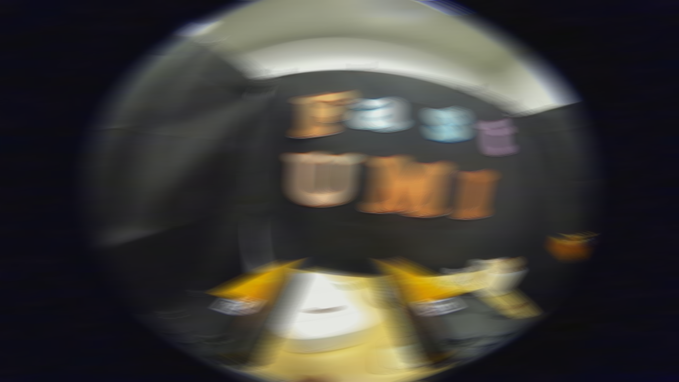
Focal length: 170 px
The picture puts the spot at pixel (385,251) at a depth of 78.4 cm.
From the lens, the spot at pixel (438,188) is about 73.3 cm away.
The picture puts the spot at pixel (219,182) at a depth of 70.4 cm.
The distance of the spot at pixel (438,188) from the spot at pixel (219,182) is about 110.0 cm.
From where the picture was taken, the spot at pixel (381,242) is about 79.1 cm away.
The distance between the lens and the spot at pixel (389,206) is 78.5 cm.
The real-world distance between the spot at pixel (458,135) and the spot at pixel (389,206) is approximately 61.3 cm.
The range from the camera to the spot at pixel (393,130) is 81.1 cm.
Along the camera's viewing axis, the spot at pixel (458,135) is 73.4 cm out.
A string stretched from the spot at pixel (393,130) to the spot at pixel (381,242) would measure 65.4 cm.
